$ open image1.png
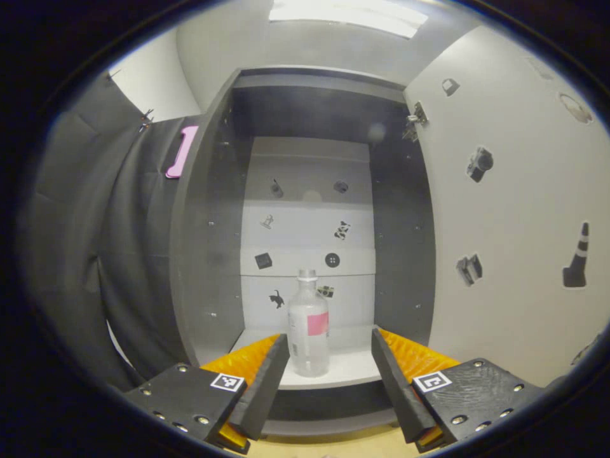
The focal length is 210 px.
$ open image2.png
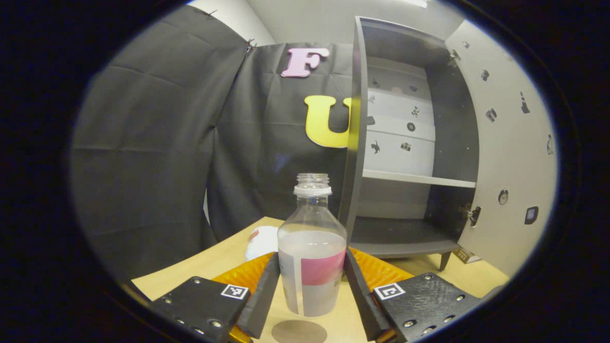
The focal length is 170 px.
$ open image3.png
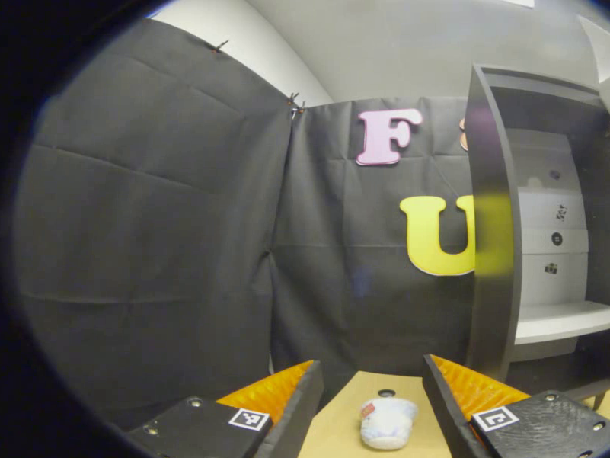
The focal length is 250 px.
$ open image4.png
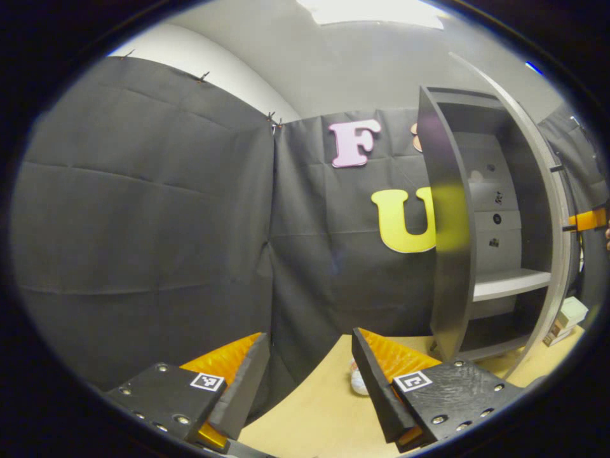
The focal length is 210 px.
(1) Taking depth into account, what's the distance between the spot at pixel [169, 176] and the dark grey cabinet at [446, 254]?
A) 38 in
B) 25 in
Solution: A
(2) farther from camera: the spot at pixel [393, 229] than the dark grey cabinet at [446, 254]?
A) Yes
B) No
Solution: A
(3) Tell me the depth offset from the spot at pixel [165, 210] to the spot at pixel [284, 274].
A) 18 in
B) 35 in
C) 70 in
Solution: A
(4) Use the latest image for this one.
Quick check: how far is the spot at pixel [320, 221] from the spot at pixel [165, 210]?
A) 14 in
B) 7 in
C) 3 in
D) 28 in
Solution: D
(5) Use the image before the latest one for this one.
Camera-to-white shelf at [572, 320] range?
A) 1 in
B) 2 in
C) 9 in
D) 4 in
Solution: C
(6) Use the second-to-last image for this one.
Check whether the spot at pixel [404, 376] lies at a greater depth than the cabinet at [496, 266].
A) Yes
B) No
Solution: A
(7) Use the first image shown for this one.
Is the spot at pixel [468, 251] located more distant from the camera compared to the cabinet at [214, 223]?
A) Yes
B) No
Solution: B
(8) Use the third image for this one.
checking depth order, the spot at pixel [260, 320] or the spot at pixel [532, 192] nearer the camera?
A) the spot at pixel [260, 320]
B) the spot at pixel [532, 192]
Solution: B
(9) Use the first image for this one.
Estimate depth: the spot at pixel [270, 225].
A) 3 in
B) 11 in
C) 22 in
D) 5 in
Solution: C
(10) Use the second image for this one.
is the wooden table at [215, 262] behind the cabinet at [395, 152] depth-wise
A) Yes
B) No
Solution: B
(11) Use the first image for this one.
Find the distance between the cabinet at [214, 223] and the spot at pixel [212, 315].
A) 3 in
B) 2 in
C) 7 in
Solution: C
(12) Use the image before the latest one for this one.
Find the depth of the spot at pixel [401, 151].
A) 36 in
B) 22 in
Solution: A
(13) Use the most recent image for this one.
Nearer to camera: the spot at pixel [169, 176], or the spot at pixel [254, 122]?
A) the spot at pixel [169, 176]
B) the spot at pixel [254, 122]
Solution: A
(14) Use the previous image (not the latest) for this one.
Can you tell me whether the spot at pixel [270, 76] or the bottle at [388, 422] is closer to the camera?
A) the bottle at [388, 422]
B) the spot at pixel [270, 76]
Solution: A
